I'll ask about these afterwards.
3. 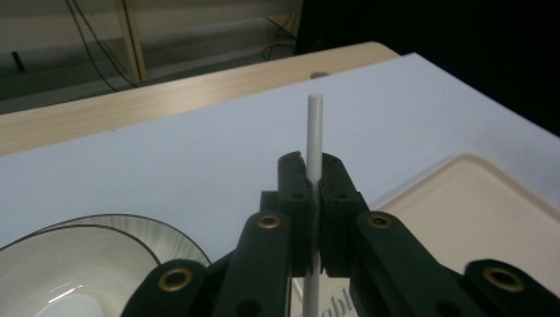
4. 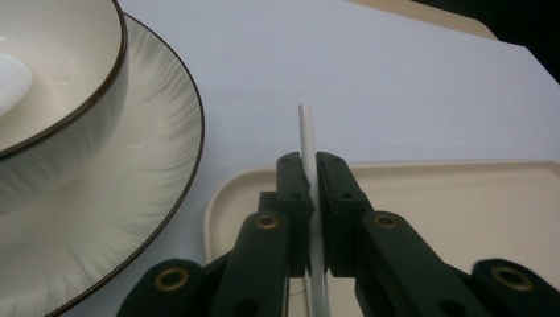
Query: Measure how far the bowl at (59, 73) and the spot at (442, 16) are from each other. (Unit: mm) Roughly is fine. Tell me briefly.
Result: Estimated: 573 millimeters.
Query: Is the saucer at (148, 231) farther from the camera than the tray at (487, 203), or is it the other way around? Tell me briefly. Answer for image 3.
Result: the tray
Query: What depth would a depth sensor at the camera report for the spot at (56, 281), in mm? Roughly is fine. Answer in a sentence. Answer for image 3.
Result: I'd say 183 millimeters.
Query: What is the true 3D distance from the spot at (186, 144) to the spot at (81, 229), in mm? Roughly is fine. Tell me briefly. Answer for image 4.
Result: 58 millimeters or so.
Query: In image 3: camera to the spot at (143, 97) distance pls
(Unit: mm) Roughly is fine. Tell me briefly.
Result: Roughly 409 millimeters from the viewpoint.
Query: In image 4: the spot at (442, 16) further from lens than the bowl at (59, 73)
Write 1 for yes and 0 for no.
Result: 1
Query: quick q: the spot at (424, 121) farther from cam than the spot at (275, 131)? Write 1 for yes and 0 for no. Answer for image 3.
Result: 1
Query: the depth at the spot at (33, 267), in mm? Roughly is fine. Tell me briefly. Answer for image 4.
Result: Approximately 108 millimeters.
